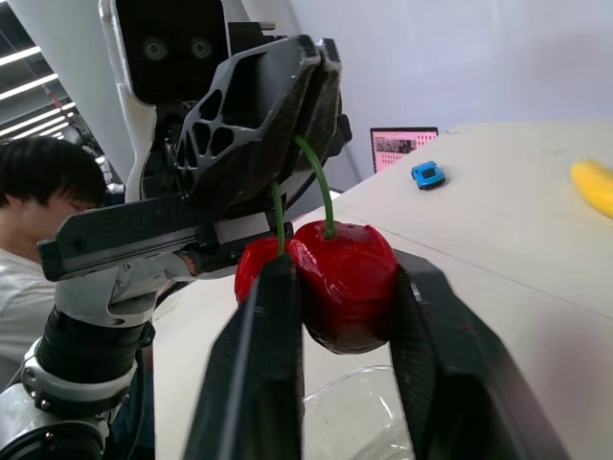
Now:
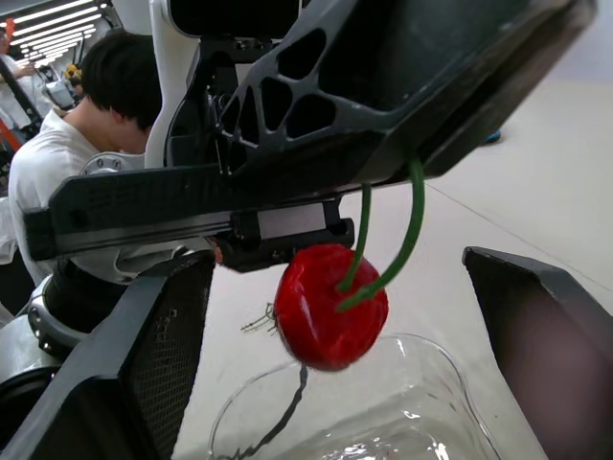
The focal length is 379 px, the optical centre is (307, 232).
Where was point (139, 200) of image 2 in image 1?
[127, 228]
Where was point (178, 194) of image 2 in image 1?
[156, 221]
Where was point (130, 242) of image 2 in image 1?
[120, 259]
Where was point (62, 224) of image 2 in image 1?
[67, 250]
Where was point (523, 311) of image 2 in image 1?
on the gripper
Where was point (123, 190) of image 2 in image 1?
[114, 221]
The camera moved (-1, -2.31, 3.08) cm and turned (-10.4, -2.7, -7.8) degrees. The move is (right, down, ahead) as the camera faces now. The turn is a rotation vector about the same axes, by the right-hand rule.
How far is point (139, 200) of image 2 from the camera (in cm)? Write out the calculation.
Match in image 1: (127, 228)
Lens distortion: small
Without the rotation = (127, 228) rotated by (10.4, 2.7, 7.8) degrees = (151, 136)
Disparity in y = 136 - 200 = -64 px
Pixels from centre = 136 - 232 = -96 px
Depth = (focal length * move down - pixels from centre * move ahead) / disparity = (379 * (-2.31) - (-96) * 3.08) / (-64) = (-875.49 - (-295.68)) / (-64) = -579.81 / (-64) = 9.1 cm
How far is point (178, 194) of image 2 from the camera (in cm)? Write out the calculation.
Match in image 1: (156, 221)
Lens distortion: small
Without the rotation = (156, 221) rotated by (10.4, 2.7, 7.8) degrees = (180, 132)
Disparity in y = 132 - 194 = -62 px
Pixels from centre = 132 - 232 = -100 px
Depth = (focal length * move down - pixels from centre * move ahead) / disparity = (379 * (-2.31) - (-100) * 3.08) / (-62) = (-875.49 - (-308)) / (-62) = -567.49 / (-62) = 9.2 cm
